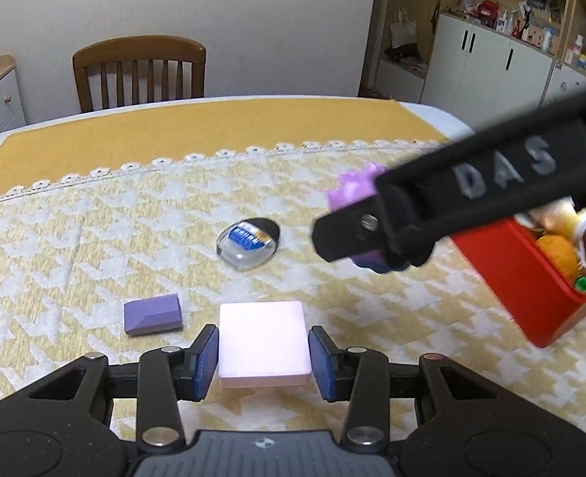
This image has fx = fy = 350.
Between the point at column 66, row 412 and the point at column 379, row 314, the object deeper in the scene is the point at column 379, row 314.
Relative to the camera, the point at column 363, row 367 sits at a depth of 0.091 m.
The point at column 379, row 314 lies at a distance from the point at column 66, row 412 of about 0.212 m.
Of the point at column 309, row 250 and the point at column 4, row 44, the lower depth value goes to the point at column 309, row 250.
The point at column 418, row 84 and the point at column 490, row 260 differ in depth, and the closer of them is the point at column 490, row 260.
